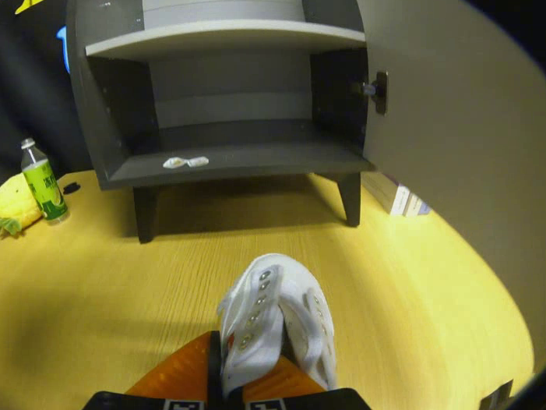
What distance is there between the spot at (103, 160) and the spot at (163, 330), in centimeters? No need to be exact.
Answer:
About 23cm
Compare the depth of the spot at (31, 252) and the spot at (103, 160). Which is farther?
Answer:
The spot at (31, 252)
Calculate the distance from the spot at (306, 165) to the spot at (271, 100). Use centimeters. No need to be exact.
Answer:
About 29cm
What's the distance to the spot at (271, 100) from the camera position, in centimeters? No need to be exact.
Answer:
About 50cm
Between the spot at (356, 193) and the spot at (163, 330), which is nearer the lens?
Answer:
The spot at (163, 330)
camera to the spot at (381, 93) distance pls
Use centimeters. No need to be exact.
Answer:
About 25cm
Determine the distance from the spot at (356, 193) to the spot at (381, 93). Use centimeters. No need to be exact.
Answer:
About 17cm
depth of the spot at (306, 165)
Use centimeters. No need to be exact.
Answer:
About 30cm
